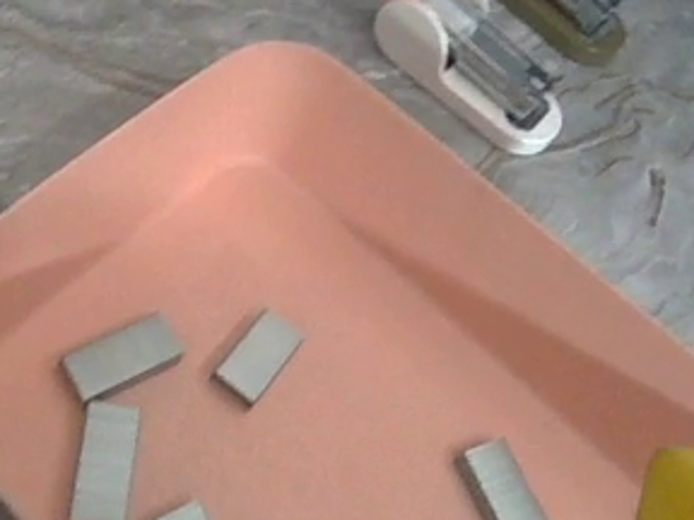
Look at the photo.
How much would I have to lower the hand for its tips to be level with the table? About 12.8cm
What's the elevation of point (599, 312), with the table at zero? About 3.8cm
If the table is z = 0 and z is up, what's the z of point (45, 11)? About 0.0cm
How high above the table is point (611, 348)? About 3.2cm
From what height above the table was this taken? About 22.2cm
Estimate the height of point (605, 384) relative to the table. About 2.1cm
